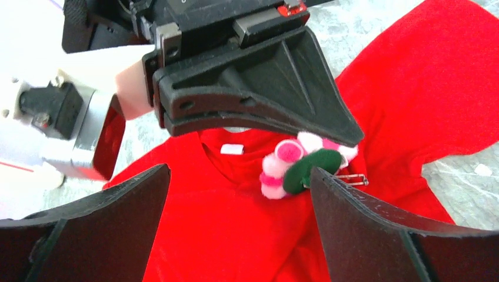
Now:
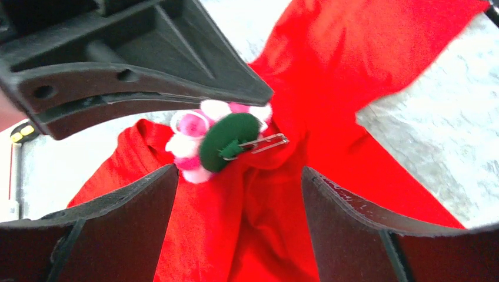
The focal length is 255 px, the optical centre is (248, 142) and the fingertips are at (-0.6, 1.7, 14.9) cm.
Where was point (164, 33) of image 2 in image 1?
[280, 63]
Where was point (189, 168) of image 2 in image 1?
[270, 185]
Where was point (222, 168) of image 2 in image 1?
[299, 193]
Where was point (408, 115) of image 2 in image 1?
[474, 178]
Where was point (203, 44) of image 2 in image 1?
[309, 78]
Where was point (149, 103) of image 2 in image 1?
[252, 123]
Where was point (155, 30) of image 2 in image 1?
[273, 60]
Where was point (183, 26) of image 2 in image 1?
[296, 59]
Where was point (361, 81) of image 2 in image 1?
[431, 135]
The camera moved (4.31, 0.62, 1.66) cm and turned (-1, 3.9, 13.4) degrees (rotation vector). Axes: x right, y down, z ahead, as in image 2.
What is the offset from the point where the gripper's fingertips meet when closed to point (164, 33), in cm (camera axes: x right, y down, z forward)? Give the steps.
Same point in image 1: (280, 63)
Lens distortion: small
Corrected for the turn = (280, 63) rotated by (1, -3.9, -13.4) degrees = (243, 55)
Shift in x = 243 - 164 = 79 px
Pixels from centre = 243 - 248 = -5 px
Depth = (focal length · move right - pixels from centre · move ahead) / shift = (255 · 4.31 - (-5) · 1.66) / 79 = (1099.05 - (-8.3)) / 79 = 1107.35 / 79 = 14.0 cm
Right of the camera = (x - centre x) · depth / focal length = (164 - 248) · 14.0 / 255 = -4.6 cm
Down from the camera = (y - centre y) · depth / focal length = (33 - 142) · 14.0 / 255 = -6.0 cm
From the fingertips = (right, down, depth) - fingertips = (-4.6, -6.0, 14.0) - (-0.6, 1.7, 14.9) = (-4.0, -7.7, -0.9) cm
Between the fingers? no
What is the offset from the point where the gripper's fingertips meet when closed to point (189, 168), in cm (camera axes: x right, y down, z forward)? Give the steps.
Same point in image 1: (270, 185)
Lens distortion: small
Corrected for the turn = (270, 185) rotated by (1, -3.9, -13.4) degrees = (261, 176)
Shift in x = 261 - 189 = 72 px
Pixels from centre = 261 - 248 = 13 px
Depth = (focal length · move right - pixels from centre · move ahead) / shift = (255 · 4.31 - 13 · 1.66) / 72 = (1099.05 - 21.58) / 72 = 1077.47 / 72 = 15.0 cm
Right of the camera = (x - centre x) · depth / focal length = (189 - 248) · 15.0 / 255 = -3.5 cm
Down from the camera = (y - centre y) · depth / focal length = (168 - 142) · 15.0 / 255 = 1.5 cm
From the fingertips = (right, down, depth) - fingertips = (-3.5, 1.5, 15.0) - (-0.6, 1.7, 14.9) = (-2.9, -0.2, 0.1) cm
Between the fingers? maybe
